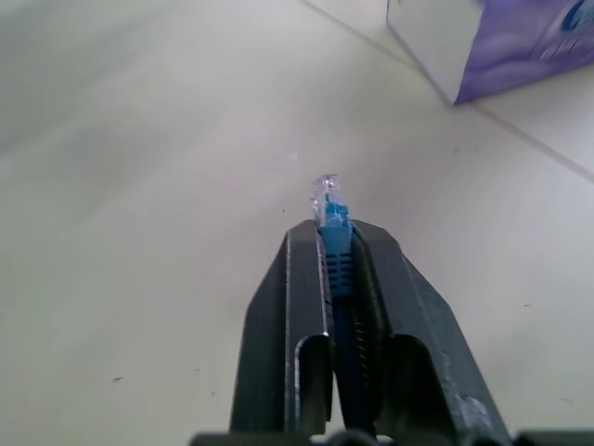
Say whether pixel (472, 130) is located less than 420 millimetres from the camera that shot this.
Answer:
yes
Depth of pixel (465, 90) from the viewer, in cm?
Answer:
20.9
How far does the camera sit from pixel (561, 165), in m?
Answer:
0.185
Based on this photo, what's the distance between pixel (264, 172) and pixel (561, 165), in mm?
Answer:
154
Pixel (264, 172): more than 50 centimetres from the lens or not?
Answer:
no
